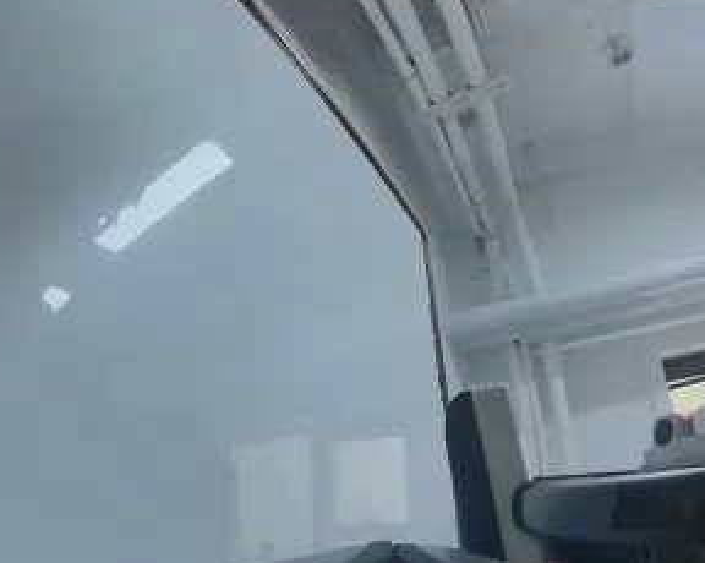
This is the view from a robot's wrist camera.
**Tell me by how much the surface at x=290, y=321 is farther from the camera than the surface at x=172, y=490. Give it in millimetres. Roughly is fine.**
129 mm.

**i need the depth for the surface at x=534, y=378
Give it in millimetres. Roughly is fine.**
1886 mm.

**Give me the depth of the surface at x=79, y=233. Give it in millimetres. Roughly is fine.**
160 mm.

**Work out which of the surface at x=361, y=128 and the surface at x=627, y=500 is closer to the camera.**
The surface at x=627, y=500.

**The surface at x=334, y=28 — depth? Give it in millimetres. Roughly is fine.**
1611 mm.

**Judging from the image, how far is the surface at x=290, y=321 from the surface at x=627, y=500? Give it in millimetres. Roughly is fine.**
247 mm.

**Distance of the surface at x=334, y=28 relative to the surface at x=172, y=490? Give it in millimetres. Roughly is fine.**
1930 mm.

